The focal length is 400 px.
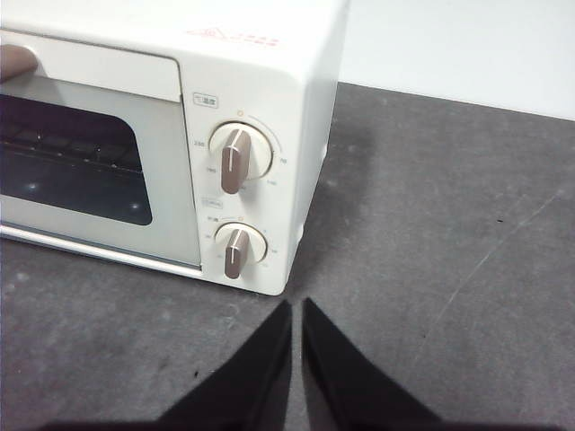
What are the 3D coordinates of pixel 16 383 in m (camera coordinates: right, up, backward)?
(-0.185, -0.113, -0.269)

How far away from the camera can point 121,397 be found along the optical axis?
0.270 meters

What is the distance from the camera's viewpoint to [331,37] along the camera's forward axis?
25.4 centimetres

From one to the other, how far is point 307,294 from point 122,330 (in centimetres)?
14.8

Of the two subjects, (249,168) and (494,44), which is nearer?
(249,168)

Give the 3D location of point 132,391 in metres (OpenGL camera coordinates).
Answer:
(-0.109, -0.120, -0.274)

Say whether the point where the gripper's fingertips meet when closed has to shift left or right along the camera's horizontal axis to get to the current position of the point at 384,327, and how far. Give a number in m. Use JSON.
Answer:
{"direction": "right", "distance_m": 0.072}

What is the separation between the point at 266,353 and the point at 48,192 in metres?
0.276

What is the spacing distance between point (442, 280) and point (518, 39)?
16.38 inches

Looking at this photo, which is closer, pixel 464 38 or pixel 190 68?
pixel 190 68

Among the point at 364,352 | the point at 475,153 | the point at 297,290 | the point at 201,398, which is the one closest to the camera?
the point at 201,398

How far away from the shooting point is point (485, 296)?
0.363 metres

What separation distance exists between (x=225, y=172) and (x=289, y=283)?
165mm

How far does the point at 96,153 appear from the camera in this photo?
0.259 metres

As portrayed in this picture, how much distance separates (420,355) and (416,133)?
1.143ft

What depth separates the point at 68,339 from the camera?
0.972 ft

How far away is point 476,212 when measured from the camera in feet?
1.479

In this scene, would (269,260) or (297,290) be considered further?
(297,290)

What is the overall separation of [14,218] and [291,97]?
0.265 meters

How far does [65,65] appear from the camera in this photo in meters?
0.215

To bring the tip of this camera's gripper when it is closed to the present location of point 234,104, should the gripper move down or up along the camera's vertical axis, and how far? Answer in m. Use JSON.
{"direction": "up", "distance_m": 0.086}

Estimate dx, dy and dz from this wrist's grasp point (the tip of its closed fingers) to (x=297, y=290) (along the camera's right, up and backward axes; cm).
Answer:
(0.2, -3.6, -22.7)

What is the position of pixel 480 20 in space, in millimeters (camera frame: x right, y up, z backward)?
(262, 275, -575)

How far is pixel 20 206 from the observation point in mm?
316

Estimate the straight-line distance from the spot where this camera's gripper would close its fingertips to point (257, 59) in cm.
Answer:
12.7

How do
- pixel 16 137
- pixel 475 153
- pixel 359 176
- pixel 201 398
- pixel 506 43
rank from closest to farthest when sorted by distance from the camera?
pixel 201 398 < pixel 16 137 < pixel 359 176 < pixel 475 153 < pixel 506 43

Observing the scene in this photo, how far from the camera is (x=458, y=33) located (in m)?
0.592
